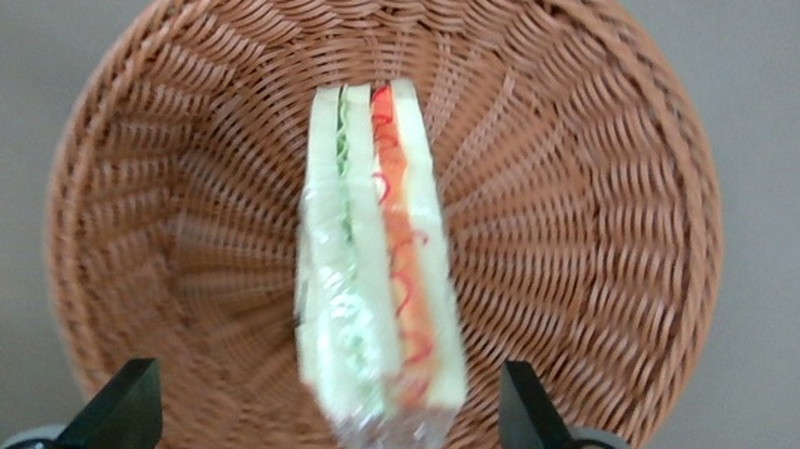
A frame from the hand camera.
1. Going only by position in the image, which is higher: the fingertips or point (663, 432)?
The fingertips
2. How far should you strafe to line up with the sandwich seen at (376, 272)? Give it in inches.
Right: 0.5 in
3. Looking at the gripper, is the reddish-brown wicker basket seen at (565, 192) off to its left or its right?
Right
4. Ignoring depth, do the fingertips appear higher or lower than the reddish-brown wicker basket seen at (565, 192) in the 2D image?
Lower
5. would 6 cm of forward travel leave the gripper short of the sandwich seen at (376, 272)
No
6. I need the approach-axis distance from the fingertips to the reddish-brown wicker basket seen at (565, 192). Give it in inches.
5.0 in
